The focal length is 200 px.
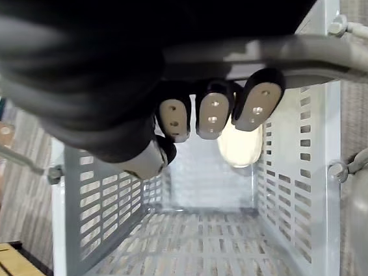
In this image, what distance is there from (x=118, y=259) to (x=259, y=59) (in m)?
0.270

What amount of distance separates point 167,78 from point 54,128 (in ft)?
0.139

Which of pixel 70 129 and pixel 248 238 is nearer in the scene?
pixel 70 129

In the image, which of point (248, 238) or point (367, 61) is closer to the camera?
point (367, 61)

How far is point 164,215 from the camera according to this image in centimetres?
35.3

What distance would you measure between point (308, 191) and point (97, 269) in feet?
0.810

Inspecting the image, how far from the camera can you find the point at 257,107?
85 millimetres

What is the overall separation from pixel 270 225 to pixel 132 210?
0.718 feet

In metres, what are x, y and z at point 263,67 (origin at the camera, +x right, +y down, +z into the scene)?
(0.028, -0.024, 0.071)

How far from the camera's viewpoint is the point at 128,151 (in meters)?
0.075

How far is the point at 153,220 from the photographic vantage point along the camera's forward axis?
0.331 metres

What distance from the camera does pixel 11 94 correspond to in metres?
0.051

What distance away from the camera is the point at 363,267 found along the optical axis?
4.49 inches

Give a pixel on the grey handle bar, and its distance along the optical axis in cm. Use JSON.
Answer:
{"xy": [311, 48], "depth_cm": 6.5}

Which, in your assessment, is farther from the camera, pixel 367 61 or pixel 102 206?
pixel 102 206

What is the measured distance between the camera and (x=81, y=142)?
6.4 cm

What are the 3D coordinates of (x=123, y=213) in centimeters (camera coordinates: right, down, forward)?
(-9.4, 11.9, 30.0)

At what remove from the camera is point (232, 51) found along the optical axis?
66mm
